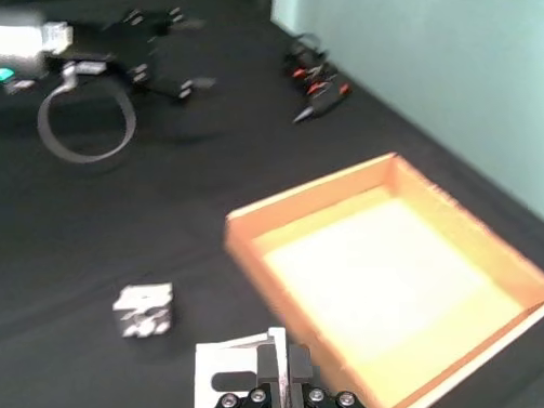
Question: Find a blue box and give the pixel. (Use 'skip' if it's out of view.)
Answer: skip

Question: From this vantage point, how far off is point (x=260, y=51), in inches? No need to be exact. Just the number.
Answer: 27

Question: what depth is point (x=269, y=173) at
[inches] No need to be exact. Just the number.
Answer: 18

